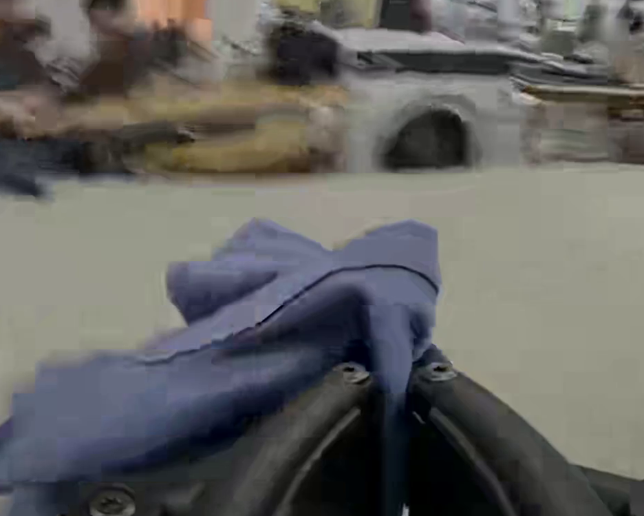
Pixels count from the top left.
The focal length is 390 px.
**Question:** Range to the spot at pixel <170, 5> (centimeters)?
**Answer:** approx. 478.4cm

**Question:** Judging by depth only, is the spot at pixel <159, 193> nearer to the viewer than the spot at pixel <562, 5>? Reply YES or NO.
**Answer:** YES

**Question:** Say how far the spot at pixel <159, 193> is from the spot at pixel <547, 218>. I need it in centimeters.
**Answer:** approx. 89.3cm

